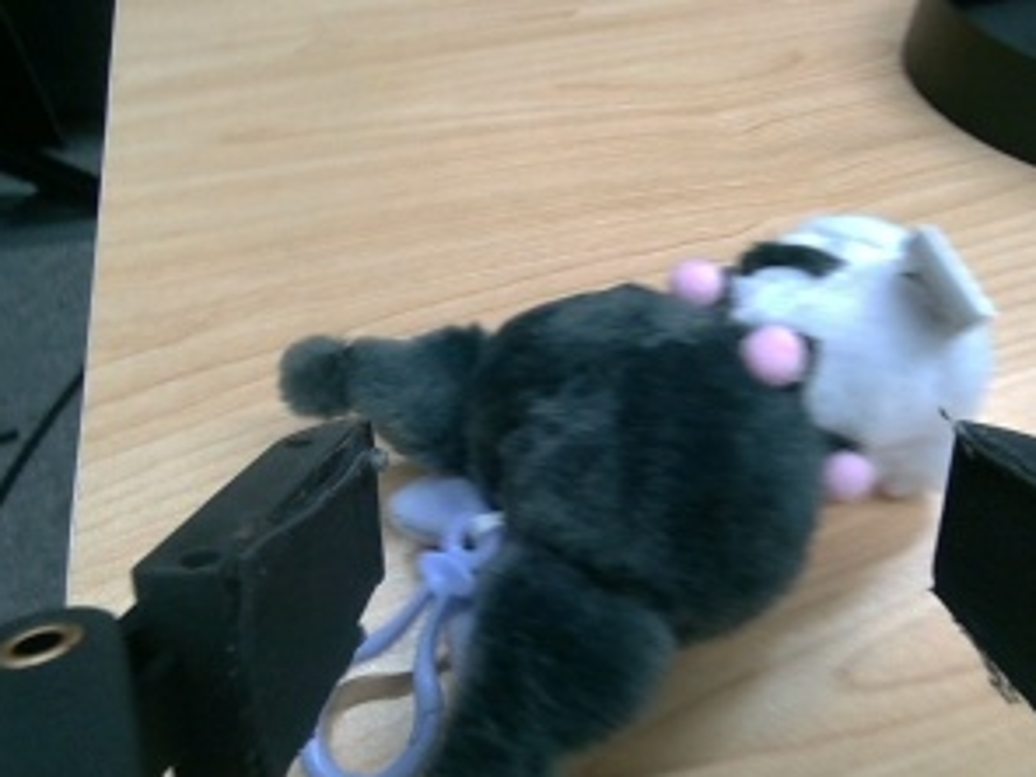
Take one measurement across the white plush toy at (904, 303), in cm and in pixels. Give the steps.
Physical size ≈ 3.1 cm
Opposite edges: (804, 380), (962, 259)
Size in pixels = sqrt((962 - 804)^2 + (380 - 259)^2) = 199 px
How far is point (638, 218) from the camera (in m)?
0.228
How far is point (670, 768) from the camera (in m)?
0.133
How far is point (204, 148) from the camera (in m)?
0.244
